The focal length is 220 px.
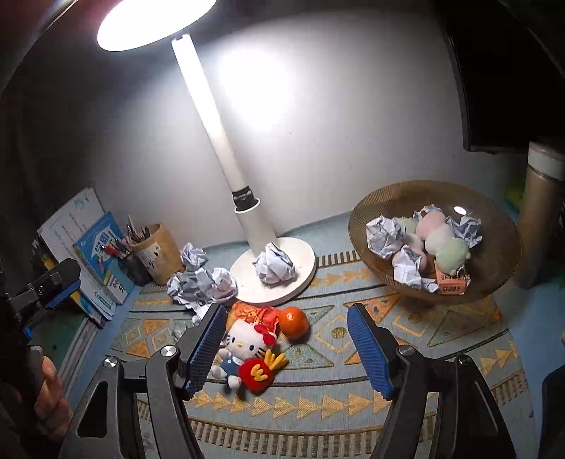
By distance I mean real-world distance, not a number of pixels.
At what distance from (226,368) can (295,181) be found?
324mm

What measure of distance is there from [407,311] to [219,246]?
409 millimetres

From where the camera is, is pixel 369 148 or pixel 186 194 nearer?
pixel 369 148

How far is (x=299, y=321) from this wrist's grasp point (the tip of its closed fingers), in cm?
13.4

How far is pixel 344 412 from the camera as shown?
0.17m

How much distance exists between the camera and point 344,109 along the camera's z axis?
0.980 feet

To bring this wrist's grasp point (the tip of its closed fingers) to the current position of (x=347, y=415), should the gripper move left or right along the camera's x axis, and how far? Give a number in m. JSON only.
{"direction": "right", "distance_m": 0.063}

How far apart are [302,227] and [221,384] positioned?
1.066 ft

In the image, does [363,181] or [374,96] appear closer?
[374,96]

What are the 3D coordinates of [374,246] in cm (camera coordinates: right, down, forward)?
(12.9, -0.5, 29.8)

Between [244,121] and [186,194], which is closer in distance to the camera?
[244,121]

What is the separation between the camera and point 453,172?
1.071 ft

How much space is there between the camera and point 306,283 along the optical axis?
0.33 metres

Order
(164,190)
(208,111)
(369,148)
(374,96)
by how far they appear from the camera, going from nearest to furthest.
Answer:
(208,111)
(374,96)
(369,148)
(164,190)

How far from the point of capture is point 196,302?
0.35 metres

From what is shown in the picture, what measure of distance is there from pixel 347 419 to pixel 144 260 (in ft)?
1.55

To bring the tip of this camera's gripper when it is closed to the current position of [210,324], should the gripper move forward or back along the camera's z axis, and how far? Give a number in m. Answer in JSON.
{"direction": "back", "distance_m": 0.035}

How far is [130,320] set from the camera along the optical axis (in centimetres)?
39.0

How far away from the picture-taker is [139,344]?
32.6cm

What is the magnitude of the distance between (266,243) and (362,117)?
0.918 ft

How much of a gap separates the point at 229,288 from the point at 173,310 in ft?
0.53

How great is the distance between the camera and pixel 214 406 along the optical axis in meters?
0.21

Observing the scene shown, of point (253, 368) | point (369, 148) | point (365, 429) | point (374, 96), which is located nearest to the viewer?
point (365, 429)

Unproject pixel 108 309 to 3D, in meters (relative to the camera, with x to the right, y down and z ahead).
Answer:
(-0.465, 0.155, 0.418)

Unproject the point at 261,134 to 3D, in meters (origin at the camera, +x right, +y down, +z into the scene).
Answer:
(-0.042, -0.200, 0.338)

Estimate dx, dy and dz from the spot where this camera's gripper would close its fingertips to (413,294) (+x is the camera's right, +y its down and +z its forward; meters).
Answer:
(0.138, 0.012, 0.075)

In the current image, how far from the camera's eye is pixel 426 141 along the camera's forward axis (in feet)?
1.00
